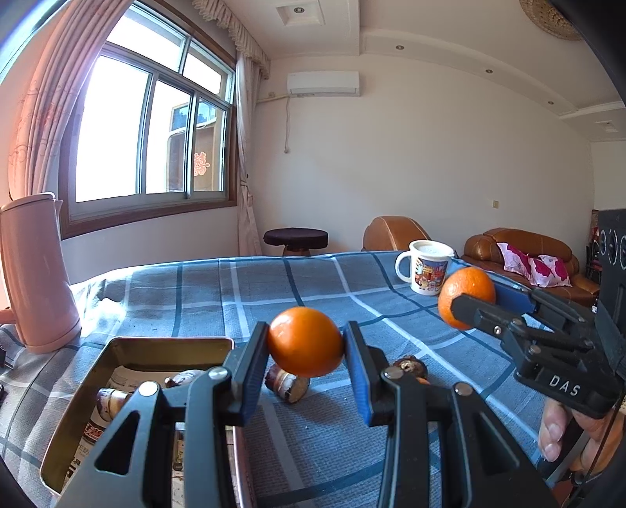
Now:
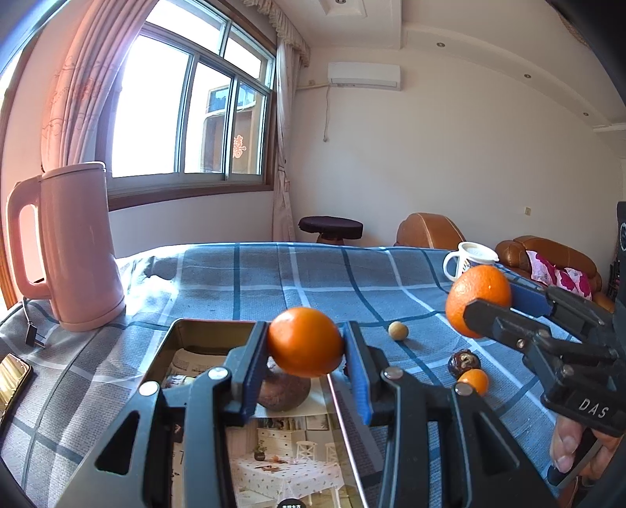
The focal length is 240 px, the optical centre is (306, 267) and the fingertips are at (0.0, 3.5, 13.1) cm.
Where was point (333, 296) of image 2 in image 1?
[272, 308]
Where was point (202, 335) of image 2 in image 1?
[140, 353]
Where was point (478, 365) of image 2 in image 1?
[423, 372]
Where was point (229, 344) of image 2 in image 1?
[166, 361]
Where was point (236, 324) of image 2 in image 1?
[173, 341]
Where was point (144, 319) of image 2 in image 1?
[94, 339]
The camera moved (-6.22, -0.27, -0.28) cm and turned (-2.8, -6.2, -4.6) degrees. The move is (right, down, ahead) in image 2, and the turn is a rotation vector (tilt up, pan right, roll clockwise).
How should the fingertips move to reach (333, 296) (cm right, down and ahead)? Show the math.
Match in image 1: (272, 308)
Lens distortion: small
Without the rotation = (272, 308) rotated by (2.8, 6.2, 4.6) degrees = (296, 294)
Parallax in x = 296 - 333 = -37 px
Pixels from centre = 296 - 306 = -10 px
Depth = (focal length × move right - pixels from centre × move ahead) / parallax = (240 × (-6.22) - (-10) × (-0.28)) / (-37) = (-1492.8 - 2.8) / (-37) = -1495.6 / (-37) = 40.4 cm
Right of the camera = (x - centre x) × depth / focal length = (333 - 306) × 40.4 / 240 = 4.5 cm
Down from the camera = (y - centre y) × depth / focal length = (296 - 267) × 40.4 / 240 = 4.9 cm
From the fingertips = (right, down, depth) - fingertips = (4.5, 4.9, 40.4) - (0.0, 3.5, 13.1) = (4.5, 1.4, 27.3) cm
If I closed now, would that point be between the fingertips? no
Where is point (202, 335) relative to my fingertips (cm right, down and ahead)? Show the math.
Match in image 1: (140, 353)
Lens distortion: too large to triangulate
Depth ≈ 23.4 cm
Right of the camera ≈ -11.2 cm
Down from the camera ≈ 7.3 cm
From the fingertips = (right, down, depth) - fingertips = (-11.2, 7.3, 23.4) - (0.0, 3.5, 13.1) = (-11.2, 3.8, 10.3) cm
If I closed now, would that point be between the fingertips? no
